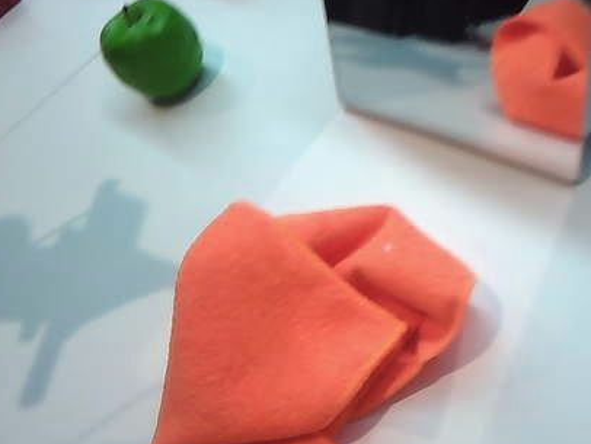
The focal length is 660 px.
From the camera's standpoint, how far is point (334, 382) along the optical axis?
33.3 centimetres

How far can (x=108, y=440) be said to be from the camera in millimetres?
420

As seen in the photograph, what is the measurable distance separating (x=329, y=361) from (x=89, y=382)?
194mm

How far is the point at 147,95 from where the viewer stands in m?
0.59

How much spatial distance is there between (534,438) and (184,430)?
17.5 cm

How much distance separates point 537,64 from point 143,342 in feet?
1.00

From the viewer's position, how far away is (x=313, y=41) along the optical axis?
580 millimetres

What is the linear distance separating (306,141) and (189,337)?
212 millimetres

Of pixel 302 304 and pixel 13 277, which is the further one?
pixel 13 277

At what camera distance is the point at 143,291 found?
1.585ft

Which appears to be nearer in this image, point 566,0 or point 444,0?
point 566,0

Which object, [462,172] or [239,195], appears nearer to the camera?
[462,172]

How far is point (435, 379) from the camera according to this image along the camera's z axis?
35.4 centimetres

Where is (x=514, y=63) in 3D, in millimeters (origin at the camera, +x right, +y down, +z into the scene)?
(122, -89, 364)

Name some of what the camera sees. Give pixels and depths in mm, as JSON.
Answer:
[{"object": "whole green apple", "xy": [152, 50], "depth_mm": 557}, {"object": "cloth", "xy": [302, 322], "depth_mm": 352}]

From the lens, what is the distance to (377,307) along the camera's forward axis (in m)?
0.35

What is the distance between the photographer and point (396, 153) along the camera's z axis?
46.5 centimetres

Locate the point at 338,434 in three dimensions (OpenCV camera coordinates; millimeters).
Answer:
(23, 115, 355)
